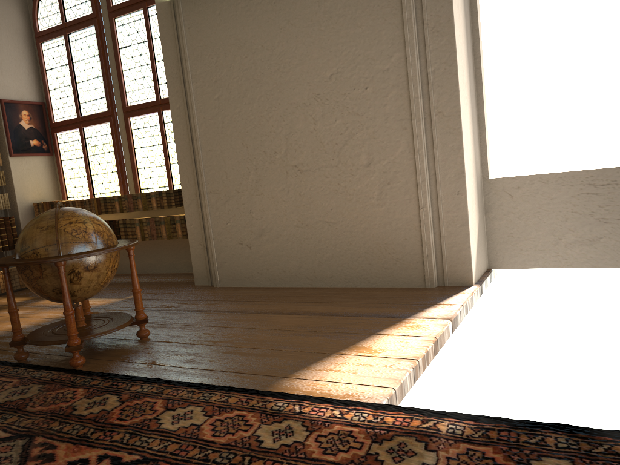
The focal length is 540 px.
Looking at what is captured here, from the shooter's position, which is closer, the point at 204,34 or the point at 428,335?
the point at 428,335

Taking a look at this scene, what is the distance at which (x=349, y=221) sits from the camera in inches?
256

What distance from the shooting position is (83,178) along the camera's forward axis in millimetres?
9986

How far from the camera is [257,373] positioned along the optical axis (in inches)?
159

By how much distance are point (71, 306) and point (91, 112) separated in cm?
605

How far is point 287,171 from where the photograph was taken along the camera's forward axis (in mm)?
6800

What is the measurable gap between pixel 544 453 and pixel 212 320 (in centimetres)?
391

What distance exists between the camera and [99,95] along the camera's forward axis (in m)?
9.44

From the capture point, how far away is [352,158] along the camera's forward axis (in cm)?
636

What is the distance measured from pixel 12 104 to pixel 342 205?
6.78 m

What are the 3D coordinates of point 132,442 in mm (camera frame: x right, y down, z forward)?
(-1025, 1152, 3096)

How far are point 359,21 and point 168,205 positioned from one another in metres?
4.04

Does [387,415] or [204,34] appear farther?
[204,34]

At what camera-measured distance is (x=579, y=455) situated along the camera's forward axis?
248cm

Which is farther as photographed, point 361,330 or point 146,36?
point 146,36

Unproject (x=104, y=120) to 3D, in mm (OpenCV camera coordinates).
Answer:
(-3601, -2145, 9405)

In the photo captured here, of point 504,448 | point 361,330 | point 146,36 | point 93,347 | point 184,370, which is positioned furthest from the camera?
point 146,36

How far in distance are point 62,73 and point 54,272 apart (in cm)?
652

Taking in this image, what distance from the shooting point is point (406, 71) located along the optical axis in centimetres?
589

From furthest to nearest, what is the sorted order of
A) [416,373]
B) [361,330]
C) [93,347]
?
[93,347]
[361,330]
[416,373]

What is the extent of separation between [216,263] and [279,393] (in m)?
4.24

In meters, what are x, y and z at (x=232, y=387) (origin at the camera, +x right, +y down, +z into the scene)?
(-0.54, 1.01, 3.76)

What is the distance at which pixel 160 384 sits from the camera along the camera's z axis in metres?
3.98
